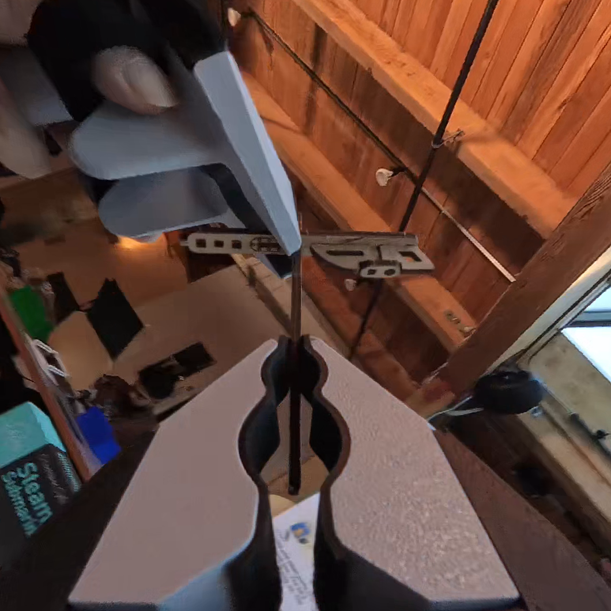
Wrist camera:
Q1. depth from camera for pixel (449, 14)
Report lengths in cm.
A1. About 293.3 centimeters

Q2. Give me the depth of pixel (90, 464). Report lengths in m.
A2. About 1.665 meters

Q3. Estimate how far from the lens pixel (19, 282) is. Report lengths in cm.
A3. About 252.4 centimeters

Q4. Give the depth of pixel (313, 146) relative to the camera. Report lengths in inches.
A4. About 179.6 inches

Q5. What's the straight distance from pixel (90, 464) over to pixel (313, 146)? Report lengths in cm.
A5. About 362.8 centimeters

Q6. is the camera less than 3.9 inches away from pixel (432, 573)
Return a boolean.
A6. True

